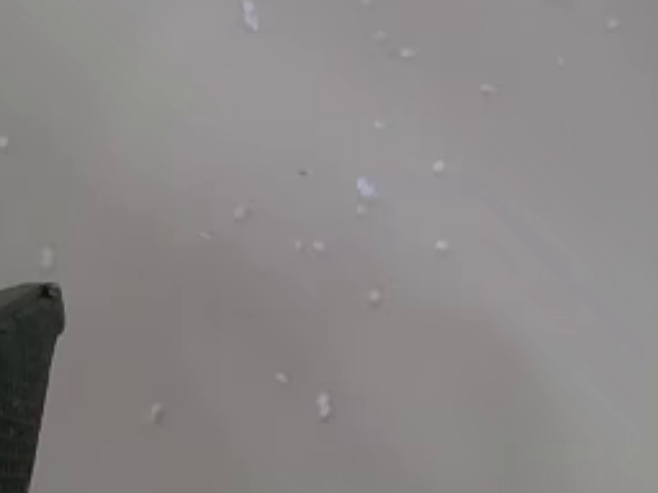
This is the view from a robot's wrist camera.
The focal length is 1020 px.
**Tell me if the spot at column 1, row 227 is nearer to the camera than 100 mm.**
no

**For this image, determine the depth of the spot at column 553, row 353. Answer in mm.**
202

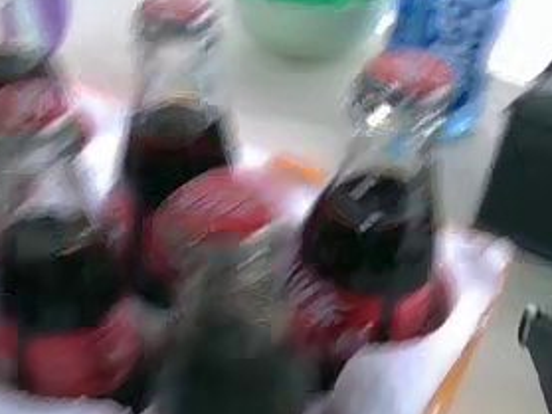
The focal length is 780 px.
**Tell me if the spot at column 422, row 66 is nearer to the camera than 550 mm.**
yes

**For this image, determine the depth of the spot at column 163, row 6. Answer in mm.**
267

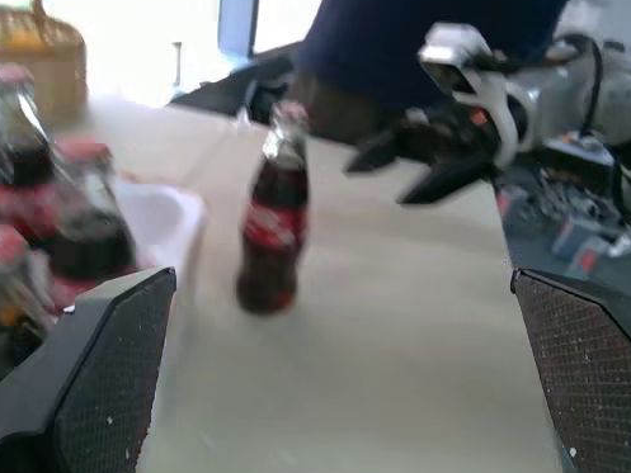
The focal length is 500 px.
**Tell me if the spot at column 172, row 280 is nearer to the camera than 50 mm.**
no

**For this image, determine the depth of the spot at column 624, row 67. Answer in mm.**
414

